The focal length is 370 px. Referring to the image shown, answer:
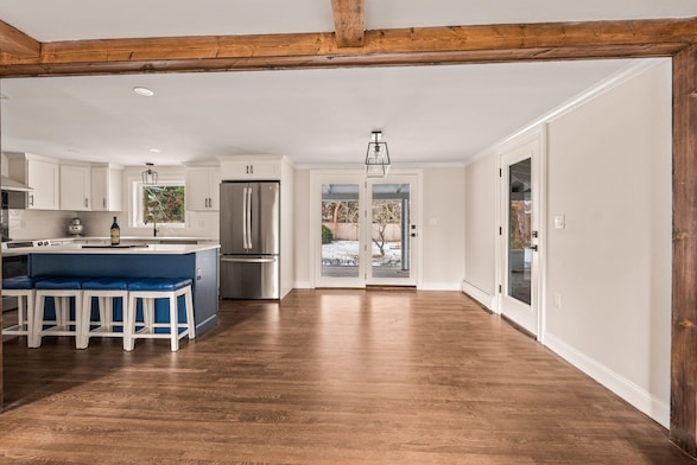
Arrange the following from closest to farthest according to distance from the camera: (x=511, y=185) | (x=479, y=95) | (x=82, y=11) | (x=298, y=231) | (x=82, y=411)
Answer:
1. (x=82, y=11)
2. (x=82, y=411)
3. (x=479, y=95)
4. (x=511, y=185)
5. (x=298, y=231)

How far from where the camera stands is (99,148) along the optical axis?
512cm

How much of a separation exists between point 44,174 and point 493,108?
21.3ft

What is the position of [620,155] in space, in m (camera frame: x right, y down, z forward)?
(1.85, -0.52, 2.59)

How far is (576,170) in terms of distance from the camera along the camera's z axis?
3.11 m

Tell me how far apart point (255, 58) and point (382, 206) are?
4630mm

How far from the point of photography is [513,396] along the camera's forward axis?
2578 millimetres

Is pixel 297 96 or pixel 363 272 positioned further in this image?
pixel 363 272

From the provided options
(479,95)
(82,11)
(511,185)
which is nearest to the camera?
(82,11)

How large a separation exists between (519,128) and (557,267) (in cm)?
156

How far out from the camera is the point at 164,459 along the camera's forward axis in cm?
186

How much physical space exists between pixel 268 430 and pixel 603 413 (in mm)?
2059

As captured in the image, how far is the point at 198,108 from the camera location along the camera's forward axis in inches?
132

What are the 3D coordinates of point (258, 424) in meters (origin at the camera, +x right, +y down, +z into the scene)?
(-0.53, 1.12, 2.19)

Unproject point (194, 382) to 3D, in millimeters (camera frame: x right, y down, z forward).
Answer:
(-1137, 1104, 2726)

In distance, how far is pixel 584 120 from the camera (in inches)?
118

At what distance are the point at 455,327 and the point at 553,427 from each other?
1980 mm

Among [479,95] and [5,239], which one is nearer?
[479,95]

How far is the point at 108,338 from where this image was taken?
3738 mm

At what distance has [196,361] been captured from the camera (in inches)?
124

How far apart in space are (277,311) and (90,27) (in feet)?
12.1

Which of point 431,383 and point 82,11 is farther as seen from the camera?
point 431,383

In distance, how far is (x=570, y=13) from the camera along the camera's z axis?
1.91 m
